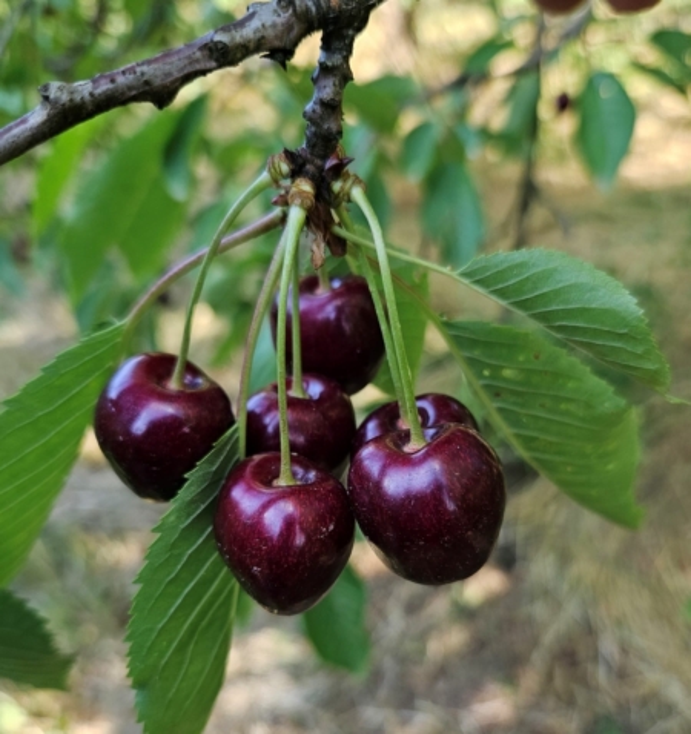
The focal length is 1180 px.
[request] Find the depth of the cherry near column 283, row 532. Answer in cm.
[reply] 19 centimetres
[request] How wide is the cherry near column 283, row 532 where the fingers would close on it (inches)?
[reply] 1 inch
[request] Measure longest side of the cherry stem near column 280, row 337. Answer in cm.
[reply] 5 centimetres
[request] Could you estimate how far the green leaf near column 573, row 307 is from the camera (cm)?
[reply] 20 centimetres
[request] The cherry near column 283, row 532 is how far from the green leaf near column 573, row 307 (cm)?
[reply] 6 centimetres
